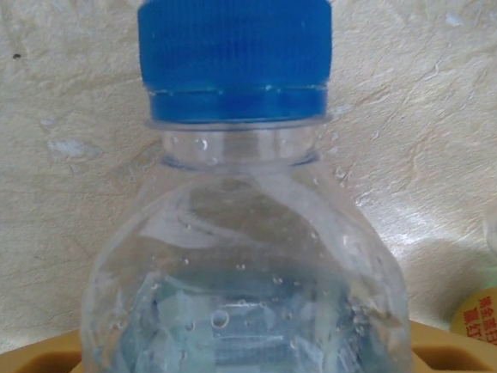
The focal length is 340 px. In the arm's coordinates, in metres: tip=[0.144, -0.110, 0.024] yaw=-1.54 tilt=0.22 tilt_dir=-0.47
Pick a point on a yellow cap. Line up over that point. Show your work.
Yellow cap: pixel (489, 315)
Going straight down, the gripper lands at: (241, 300)
Gap right in the image ≈ 0.072 m
Gap up in the image ≈ 0.001 m
Image right, in the arm's axes = (cos(yaw), sin(yaw)) = (cos(-1.54), sin(-1.54)) = (0.031, -1.000)
Image up, in the arm's axes = (-sin(yaw), cos(yaw)) = (1.000, 0.031)
Move = gap right × image right + gap up × image up = 0.072 × (0.031, -1.000) + 0.001 × (1.000, 0.031) = (0.003, -0.072) m
Goal = tip + move = (0.144, -0.110) + (0.003, -0.072) = (0.147, -0.182) m
Length of the move = √(0.003² + (-0.072)²) = 0.072 m
Already lined up (within 0.02 m)? 0.072 ≥ 0.02, so no
